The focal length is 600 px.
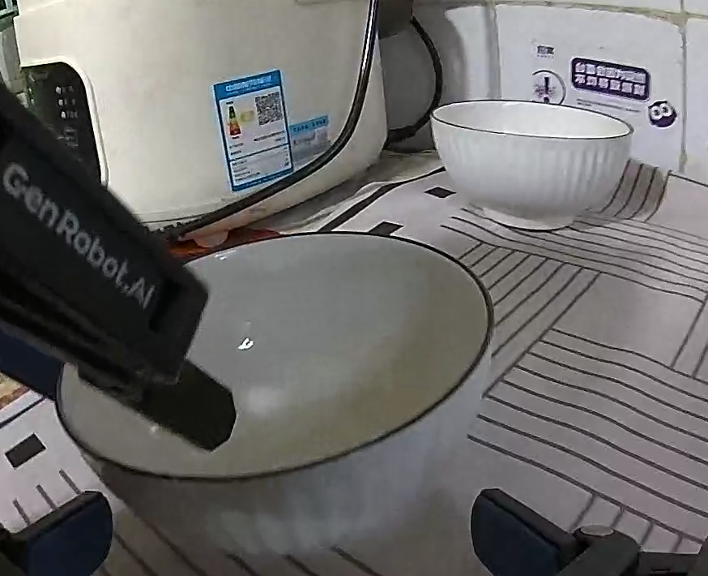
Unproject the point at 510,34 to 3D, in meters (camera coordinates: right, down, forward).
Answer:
(0.124, -0.198, 0.432)

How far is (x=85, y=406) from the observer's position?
0.486 feet

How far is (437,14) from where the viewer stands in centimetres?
46.5

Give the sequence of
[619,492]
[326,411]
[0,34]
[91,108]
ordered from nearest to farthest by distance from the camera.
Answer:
1. [619,492]
2. [326,411]
3. [91,108]
4. [0,34]

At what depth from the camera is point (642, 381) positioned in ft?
0.683

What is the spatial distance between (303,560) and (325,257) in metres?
0.098

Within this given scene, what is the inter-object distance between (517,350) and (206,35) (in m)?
0.229

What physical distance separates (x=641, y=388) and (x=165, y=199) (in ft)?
0.877

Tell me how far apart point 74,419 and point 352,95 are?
30.4 cm

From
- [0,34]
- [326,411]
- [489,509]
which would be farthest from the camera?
[0,34]

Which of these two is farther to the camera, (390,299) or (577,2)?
(577,2)

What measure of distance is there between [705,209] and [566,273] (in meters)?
0.140

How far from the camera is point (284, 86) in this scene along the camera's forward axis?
349 millimetres

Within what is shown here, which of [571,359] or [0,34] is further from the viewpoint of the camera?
[0,34]

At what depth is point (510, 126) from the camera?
37.9 cm

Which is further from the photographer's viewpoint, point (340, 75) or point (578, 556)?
point (340, 75)

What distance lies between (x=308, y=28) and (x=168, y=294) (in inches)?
11.66

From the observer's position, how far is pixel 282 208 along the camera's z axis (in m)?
0.388

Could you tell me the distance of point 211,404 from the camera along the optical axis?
138mm

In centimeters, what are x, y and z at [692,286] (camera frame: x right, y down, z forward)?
(16.5, -0.5, 26.3)

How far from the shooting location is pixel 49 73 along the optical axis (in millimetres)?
323

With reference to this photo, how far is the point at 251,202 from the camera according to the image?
351 mm

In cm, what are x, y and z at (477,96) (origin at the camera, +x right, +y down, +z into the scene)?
(10.3, -15.8, 47.5)
